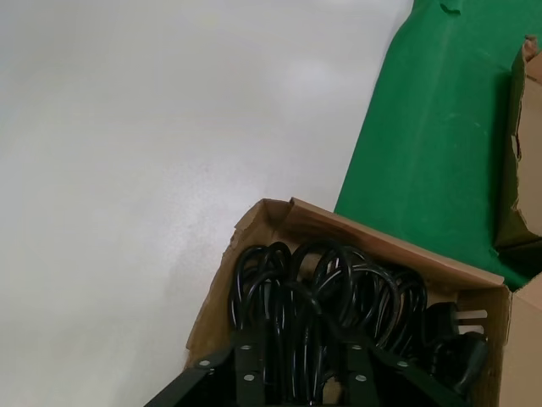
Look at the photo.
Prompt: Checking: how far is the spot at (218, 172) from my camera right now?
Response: 30.8 cm.

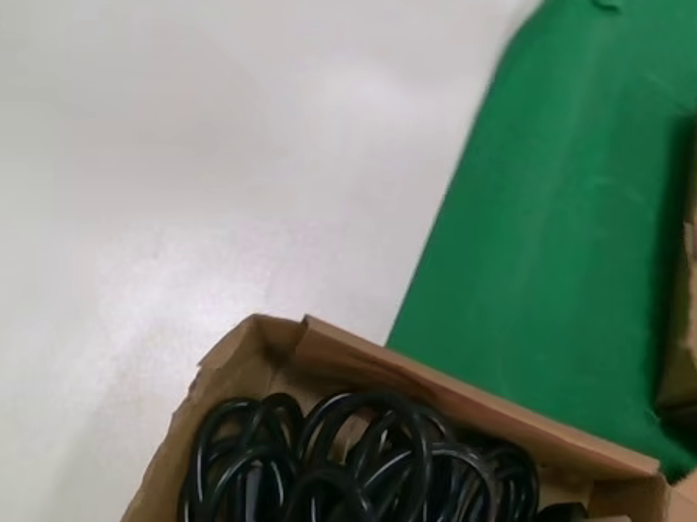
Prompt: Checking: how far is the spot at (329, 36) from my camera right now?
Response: 39.3 cm.

